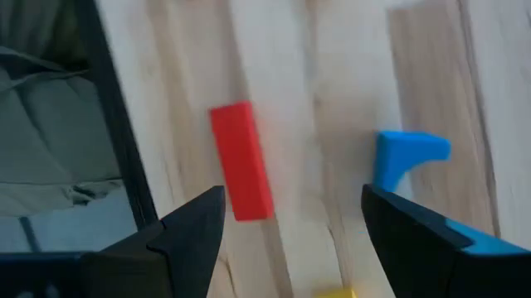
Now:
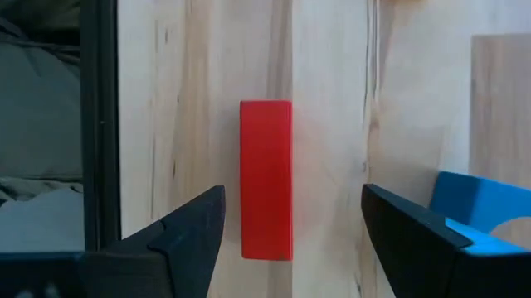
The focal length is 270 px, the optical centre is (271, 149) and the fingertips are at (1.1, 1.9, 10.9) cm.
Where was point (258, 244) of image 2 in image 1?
[244, 209]
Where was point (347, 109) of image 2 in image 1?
[293, 94]
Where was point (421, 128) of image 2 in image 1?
[355, 98]
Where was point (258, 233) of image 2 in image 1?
[243, 201]
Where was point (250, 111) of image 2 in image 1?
[217, 116]
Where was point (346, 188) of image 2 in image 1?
[306, 157]
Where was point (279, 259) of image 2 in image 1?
[265, 218]
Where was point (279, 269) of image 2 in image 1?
[268, 224]
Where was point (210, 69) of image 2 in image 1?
[185, 86]
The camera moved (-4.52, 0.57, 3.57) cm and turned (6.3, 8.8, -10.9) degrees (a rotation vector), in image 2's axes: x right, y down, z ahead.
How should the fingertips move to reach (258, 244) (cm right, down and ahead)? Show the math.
In image 1: (244, 209)
Lens distortion: small
Corrected for the turn = (244, 209) rotated by (-6.3, -8.8, 10.9) degrees = (185, 233)
Disparity in x = 185 - 258 = -73 px
Pixels from centre = 185 - 271 = -86 px
Depth = (focal length * move right - pixels from centre * move ahead) / disparity = (270 * (-4.52) - (-86) * 3.57) / (-73) = (-1220.4 - (-307.02)) / (-73) = -913.38 / (-73) = 12.5 cm
Right of the camera = (x - centre x) * depth / focal length = (258 - 271) * 12.5 / 270 = -0.6 cm
Down from the camera = (y - centre y) * depth / focal length = (244 - 149) * 12.5 / 270 = 4.4 cm
From the fingertips = (right, down, depth) - fingertips = (-0.6, 4.4, 12.5) - (1.1, 1.9, 10.9) = (-1.7, 2.5, 1.6) cm
Is that point where the fingertips would close? no
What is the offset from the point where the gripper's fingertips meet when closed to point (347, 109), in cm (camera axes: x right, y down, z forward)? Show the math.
In image 1: (293, 94)
Lens distortion: small
Corrected for the turn = (293, 94) rotated by (-6.3, -8.8, 10.9) degrees = (259, 125)
Disparity in x = 259 - 347 = -88 px
Pixels from centre = 259 - 271 = -12 px
Depth = (focal length * move right - pixels from centre * move ahead) / disparity = (270 * (-4.52) - (-12) * 3.57) / (-88) = (-1220.4 - (-42.84)) / (-88) = -1177.56 / (-88) = 13.4 cm
Right of the camera = (x - centre x) * depth / focal length = (347 - 271) * 13.4 / 270 = 3.8 cm
Down from the camera = (y - centre y) * depth / focal length = (109 - 149) * 13.4 / 270 = -2.0 cm
From the fingertips = (right, down, depth) - fingertips = (3.8, -2.0, 13.4) - (1.1, 1.9, 10.9) = (2.7, -3.9, 2.5) cm
Is that point where the fingertips would close? no
